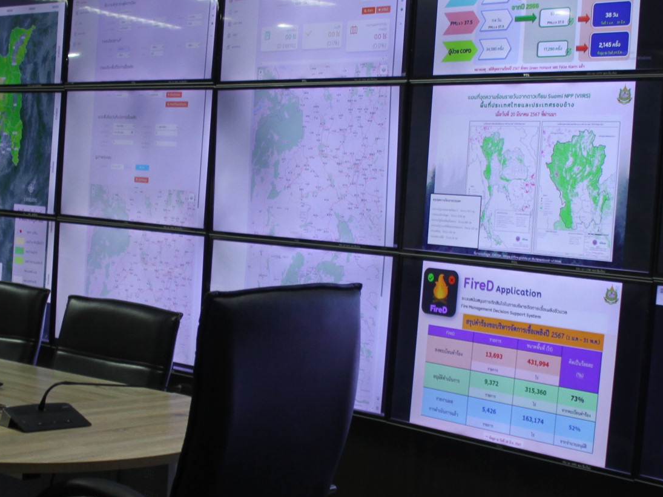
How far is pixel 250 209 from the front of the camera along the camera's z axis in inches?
197

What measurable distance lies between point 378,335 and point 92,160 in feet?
6.85

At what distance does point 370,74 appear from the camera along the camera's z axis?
14.9ft

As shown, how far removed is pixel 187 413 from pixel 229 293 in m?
1.02

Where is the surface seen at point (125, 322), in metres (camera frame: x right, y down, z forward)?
(-0.74, 0.27, 3.69)

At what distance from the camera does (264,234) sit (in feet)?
16.2

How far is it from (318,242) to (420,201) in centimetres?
56

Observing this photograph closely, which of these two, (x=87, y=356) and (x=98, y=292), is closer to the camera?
(x=87, y=356)

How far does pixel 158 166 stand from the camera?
537 cm

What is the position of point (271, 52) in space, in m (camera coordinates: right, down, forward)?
(-0.28, -0.92, 4.89)

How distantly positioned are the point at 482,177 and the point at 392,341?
2.66 ft

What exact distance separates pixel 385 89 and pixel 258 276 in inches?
43.2

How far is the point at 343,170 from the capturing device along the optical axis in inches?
183

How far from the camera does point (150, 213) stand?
5.39 metres

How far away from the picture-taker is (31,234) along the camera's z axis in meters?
5.98

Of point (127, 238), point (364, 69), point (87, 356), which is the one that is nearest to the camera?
point (87, 356)

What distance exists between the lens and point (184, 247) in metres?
5.25

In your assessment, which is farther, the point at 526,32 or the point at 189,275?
the point at 189,275

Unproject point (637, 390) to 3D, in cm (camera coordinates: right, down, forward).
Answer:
(111, 52, 380)

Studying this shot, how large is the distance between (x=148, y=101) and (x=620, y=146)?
2561 millimetres

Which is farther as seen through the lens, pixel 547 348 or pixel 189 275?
pixel 189 275

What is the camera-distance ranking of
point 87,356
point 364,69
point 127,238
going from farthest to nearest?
point 127,238 → point 364,69 → point 87,356

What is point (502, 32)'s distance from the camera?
4166mm
